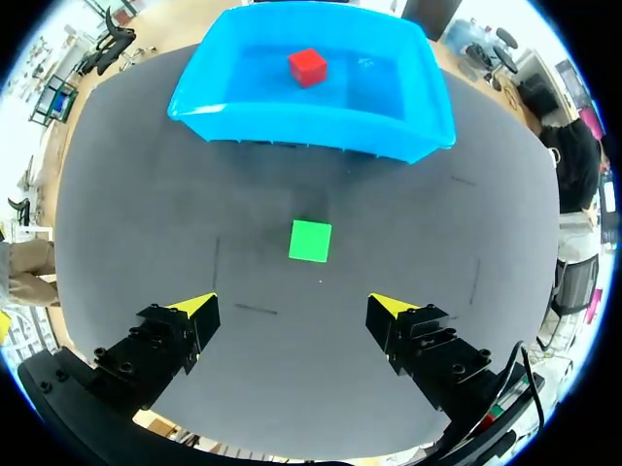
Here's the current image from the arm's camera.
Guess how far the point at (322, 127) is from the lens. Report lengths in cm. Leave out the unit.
14.3
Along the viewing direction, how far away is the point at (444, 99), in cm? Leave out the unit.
11.1
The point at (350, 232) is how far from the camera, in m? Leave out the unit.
0.184
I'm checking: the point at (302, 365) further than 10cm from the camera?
Yes.
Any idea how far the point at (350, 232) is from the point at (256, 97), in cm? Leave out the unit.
17.3
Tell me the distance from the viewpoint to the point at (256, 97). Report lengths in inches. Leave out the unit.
7.4
